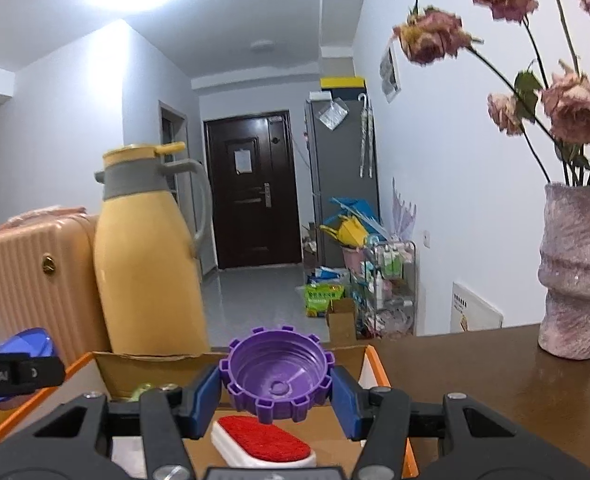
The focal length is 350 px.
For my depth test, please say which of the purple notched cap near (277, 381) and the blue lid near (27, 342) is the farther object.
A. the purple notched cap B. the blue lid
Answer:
B.
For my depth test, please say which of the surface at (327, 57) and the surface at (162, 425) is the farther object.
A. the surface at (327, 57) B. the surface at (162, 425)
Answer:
A.
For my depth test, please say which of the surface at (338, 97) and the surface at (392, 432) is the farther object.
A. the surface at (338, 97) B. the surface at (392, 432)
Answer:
A.
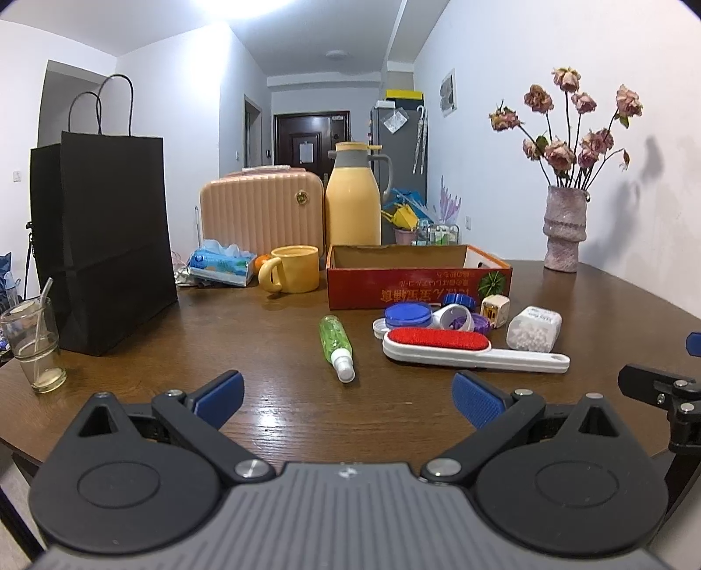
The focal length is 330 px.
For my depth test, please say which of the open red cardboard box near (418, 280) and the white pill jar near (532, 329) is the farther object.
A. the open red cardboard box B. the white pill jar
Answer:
A.
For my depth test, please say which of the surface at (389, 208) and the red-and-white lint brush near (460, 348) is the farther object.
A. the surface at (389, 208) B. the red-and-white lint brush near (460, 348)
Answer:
A.
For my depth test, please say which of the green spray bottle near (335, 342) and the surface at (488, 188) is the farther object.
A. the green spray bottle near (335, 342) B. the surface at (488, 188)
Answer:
B.
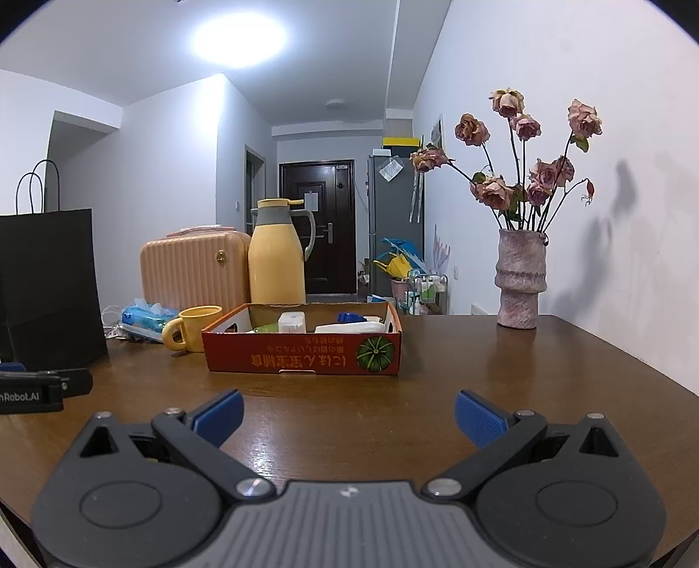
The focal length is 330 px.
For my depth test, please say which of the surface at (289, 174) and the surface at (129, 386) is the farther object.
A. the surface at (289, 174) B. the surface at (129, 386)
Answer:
A.
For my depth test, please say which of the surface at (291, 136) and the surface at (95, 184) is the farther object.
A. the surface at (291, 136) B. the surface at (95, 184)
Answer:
A.
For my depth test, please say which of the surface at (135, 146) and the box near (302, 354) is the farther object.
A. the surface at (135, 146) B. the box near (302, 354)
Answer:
A.
